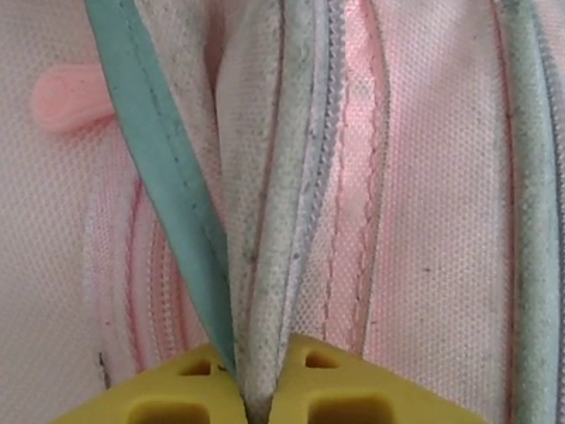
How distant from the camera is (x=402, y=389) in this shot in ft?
0.244

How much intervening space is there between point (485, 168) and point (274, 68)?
0.153ft

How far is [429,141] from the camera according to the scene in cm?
10.3

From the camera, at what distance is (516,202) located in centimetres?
9.9

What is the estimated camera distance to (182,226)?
84mm

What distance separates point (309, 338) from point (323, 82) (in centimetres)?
4.0

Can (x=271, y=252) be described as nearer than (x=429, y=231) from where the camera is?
Yes

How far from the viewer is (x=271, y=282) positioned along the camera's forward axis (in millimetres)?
74

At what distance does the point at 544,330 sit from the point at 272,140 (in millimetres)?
58

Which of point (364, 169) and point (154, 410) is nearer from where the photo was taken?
point (154, 410)

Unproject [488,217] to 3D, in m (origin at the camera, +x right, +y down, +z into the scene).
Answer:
(0.036, 0.001, 0.100)

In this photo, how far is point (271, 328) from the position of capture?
2.91 inches

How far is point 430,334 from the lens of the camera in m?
0.100

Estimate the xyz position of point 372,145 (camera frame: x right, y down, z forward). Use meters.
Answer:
(0.016, -0.012, 0.100)

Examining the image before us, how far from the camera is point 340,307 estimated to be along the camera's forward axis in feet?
0.324

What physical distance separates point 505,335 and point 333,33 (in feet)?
0.197

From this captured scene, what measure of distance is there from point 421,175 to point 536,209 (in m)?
0.020

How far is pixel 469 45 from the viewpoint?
105 mm

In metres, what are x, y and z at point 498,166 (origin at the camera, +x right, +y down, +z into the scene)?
(0.039, -0.008, 0.101)

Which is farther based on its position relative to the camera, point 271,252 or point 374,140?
point 374,140

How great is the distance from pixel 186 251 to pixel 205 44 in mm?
36
